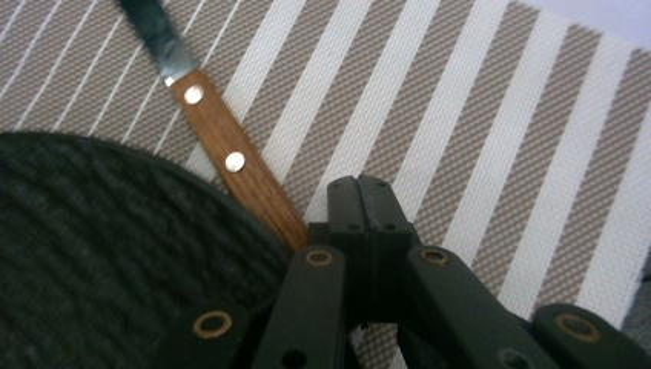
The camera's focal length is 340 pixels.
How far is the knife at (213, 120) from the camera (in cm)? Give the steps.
True size ≈ 1.3 cm
Opposite edges: (195, 132), (229, 111)
Apparent size = sqrt((229 - 195)^2 + (132 - 111)^2) = 40 px
Distance from the camera = focal length * true size / apparent size = 340 * 1.3 / 40 = 11.1 cm
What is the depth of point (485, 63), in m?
0.12
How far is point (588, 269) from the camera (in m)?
0.11
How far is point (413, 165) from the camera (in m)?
0.11
